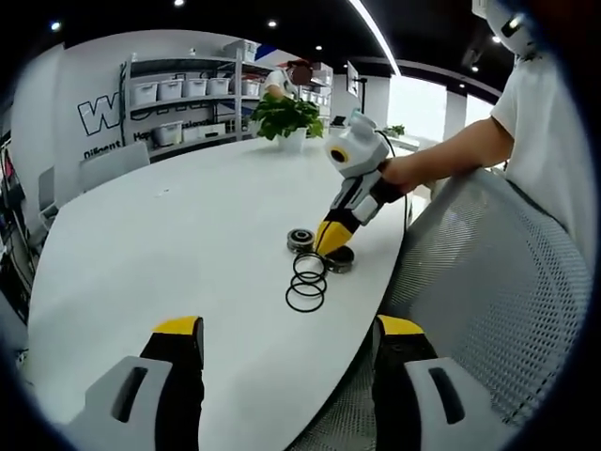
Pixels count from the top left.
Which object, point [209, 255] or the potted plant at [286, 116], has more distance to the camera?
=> the potted plant at [286, 116]
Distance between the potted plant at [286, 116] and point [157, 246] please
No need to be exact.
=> 0.78 meters
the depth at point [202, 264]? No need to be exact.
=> 0.26 meters
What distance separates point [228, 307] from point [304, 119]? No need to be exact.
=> 0.86 meters
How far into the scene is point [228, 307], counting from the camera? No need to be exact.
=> 0.20 meters
